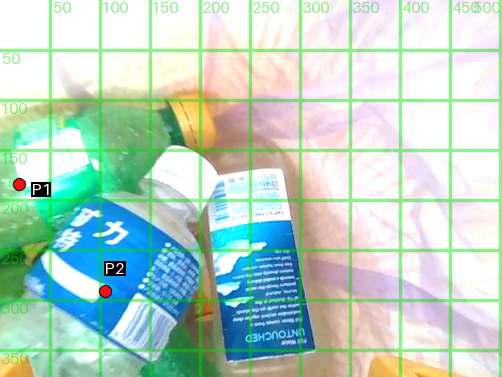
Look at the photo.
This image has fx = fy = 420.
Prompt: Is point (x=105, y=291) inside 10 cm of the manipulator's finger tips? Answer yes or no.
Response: yes

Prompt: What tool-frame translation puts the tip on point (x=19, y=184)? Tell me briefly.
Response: Move 8.1 cm left, 0.4 cm up and 10.5 cm forward.

